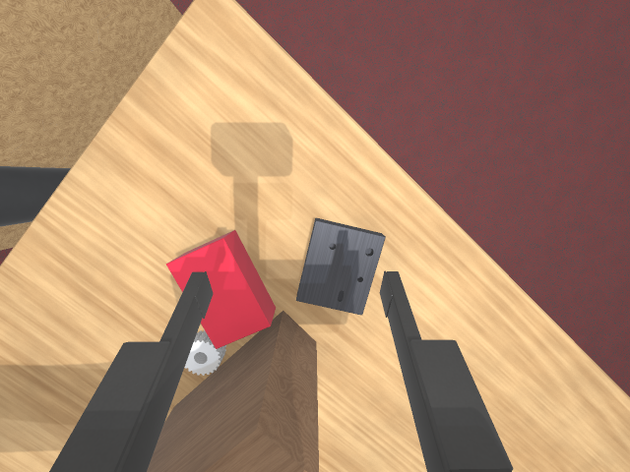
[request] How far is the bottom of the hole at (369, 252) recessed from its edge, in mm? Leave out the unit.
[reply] 7
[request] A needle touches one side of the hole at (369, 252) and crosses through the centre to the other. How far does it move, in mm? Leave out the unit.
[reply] 7
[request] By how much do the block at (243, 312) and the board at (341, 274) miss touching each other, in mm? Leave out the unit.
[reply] 23
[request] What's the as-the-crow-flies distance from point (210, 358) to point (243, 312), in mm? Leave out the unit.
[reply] 66
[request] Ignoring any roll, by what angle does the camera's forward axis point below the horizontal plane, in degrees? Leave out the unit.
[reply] 78
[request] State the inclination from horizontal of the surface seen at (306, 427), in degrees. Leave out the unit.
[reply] 90
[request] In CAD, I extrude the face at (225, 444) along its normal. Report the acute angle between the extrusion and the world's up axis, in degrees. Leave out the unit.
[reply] 90
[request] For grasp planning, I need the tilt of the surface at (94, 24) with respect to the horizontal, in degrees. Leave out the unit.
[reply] 90
